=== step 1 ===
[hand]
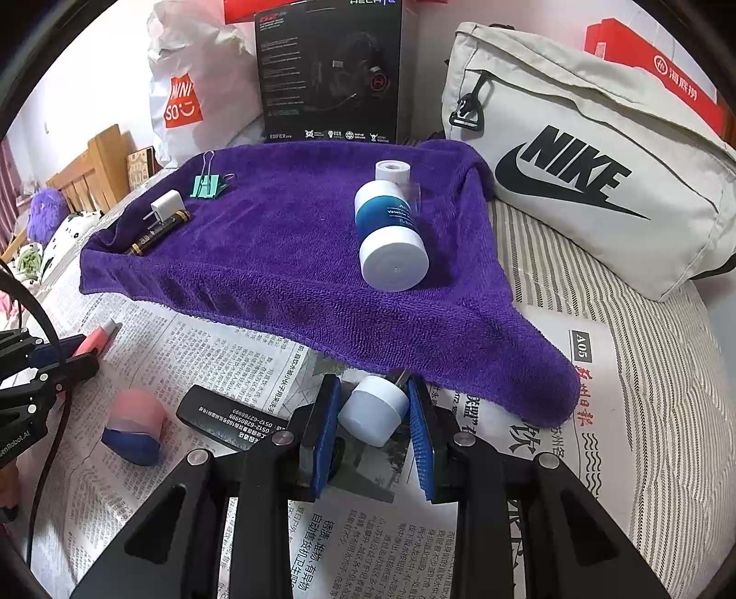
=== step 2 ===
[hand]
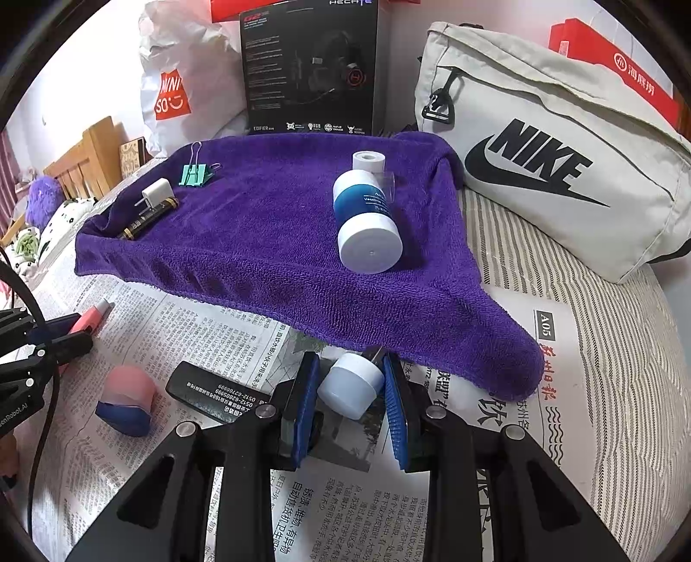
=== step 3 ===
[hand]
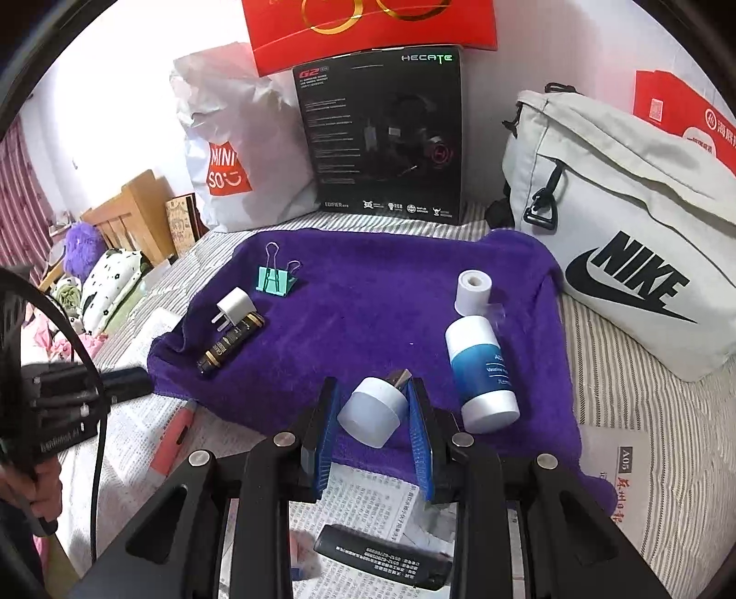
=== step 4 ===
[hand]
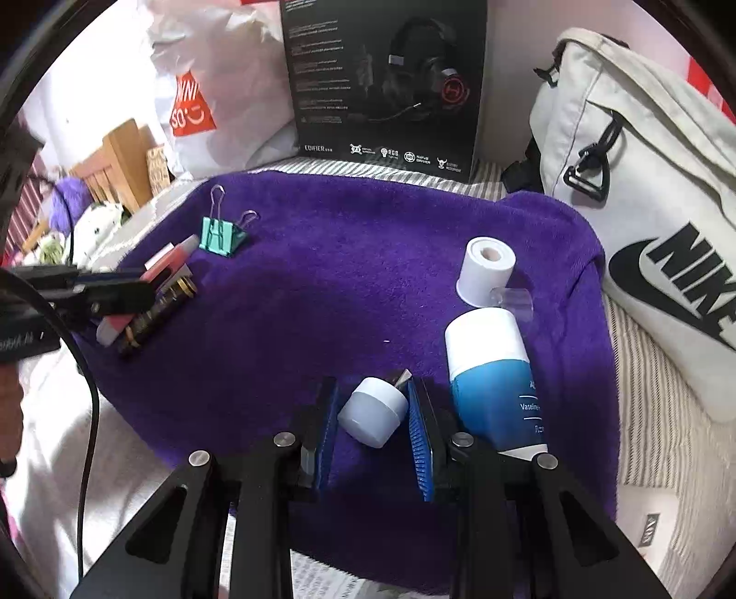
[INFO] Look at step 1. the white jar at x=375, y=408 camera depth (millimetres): 103
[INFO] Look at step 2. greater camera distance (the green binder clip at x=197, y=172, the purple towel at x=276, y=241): green binder clip
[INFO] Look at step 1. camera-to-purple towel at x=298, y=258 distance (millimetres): 179
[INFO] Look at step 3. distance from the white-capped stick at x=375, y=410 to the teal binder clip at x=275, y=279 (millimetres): 218
